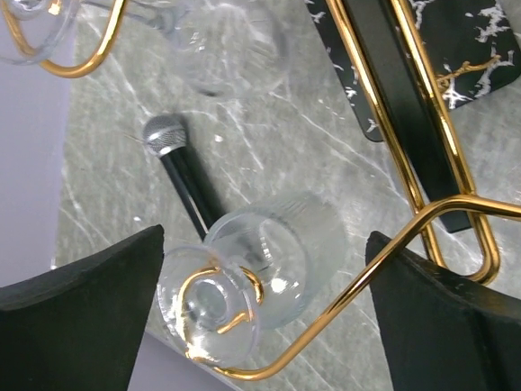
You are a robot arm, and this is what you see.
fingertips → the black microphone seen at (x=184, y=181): 11.5 in.
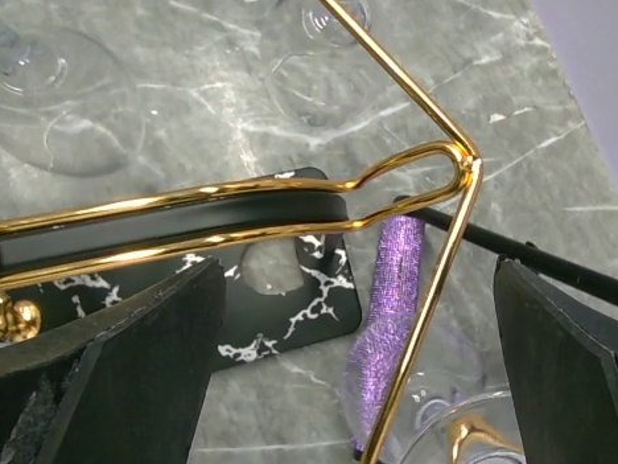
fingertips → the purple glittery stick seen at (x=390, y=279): 10.7 in.
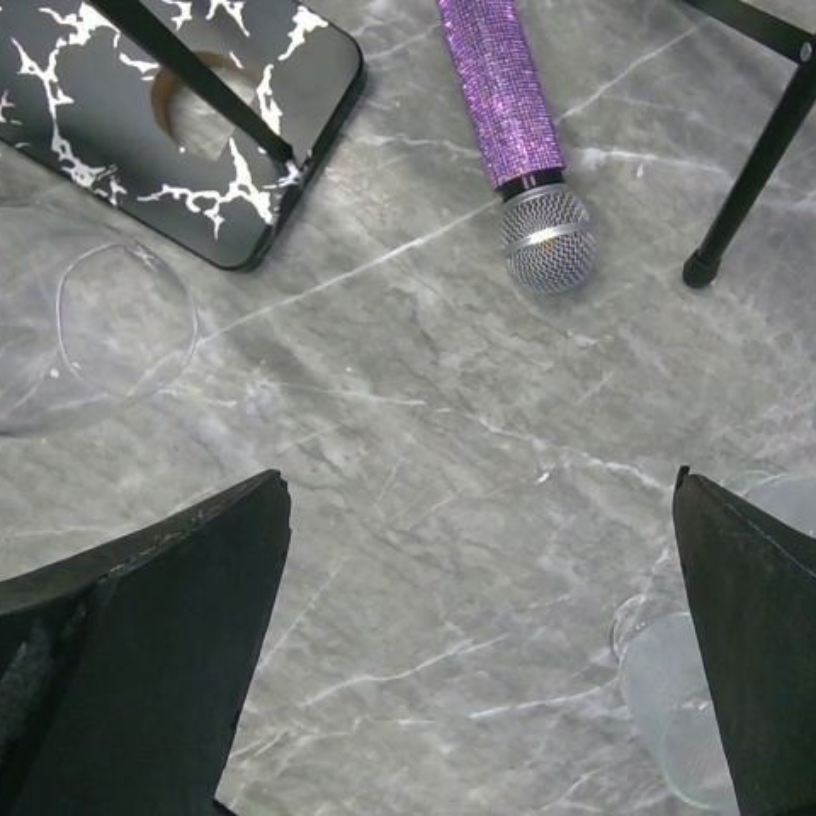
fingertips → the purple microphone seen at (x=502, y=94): 10.2 in.
